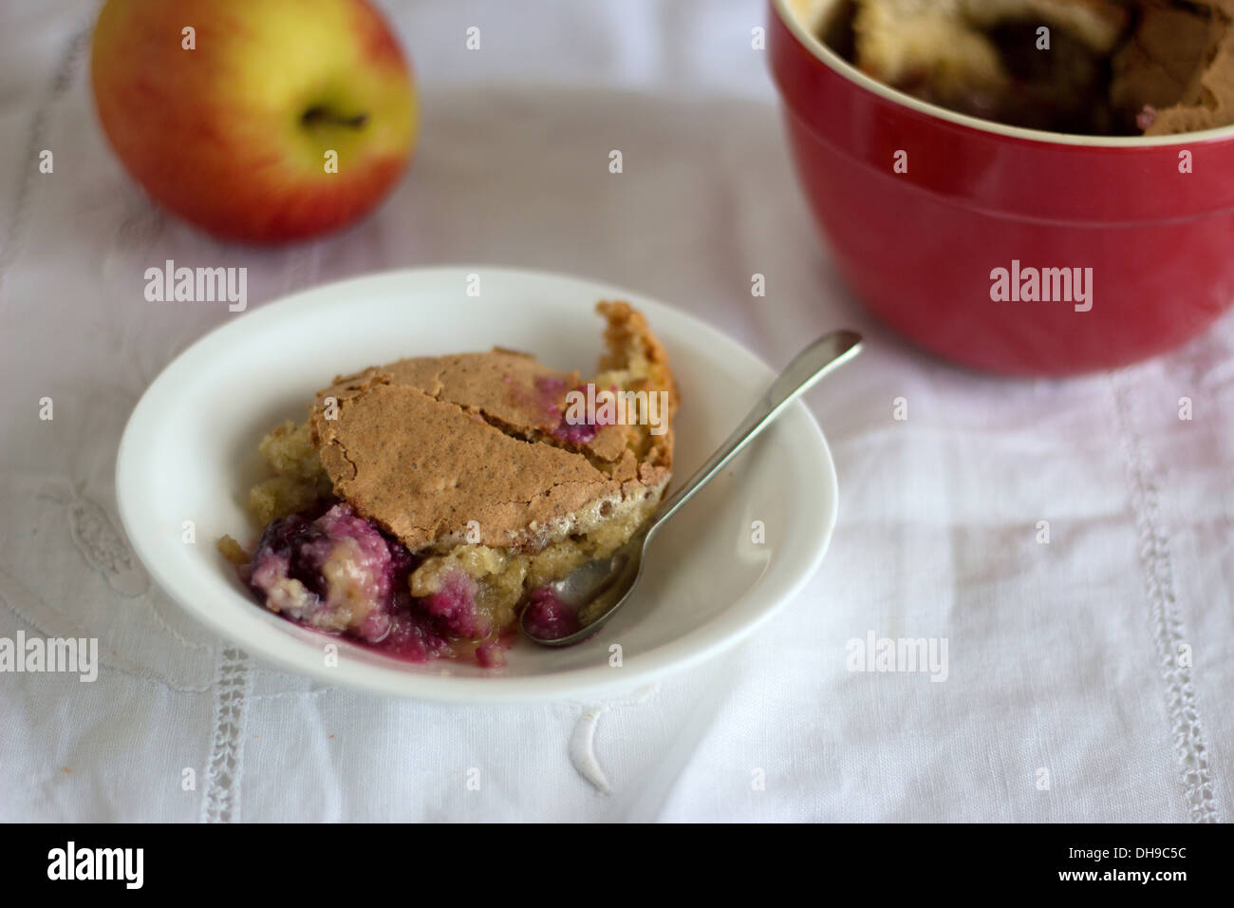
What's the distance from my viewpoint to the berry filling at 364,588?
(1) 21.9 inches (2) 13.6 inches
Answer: (2) 13.6 inches
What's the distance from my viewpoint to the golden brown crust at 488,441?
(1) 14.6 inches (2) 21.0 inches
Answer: (1) 14.6 inches
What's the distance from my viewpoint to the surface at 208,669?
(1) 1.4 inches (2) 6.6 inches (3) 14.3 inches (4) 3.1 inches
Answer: (3) 14.3 inches
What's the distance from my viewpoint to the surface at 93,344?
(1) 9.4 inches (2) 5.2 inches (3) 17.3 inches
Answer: (3) 17.3 inches
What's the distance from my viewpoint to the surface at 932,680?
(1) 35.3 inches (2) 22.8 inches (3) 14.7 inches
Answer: (3) 14.7 inches
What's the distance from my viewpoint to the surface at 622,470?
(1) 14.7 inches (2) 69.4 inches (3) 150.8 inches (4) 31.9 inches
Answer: (1) 14.7 inches
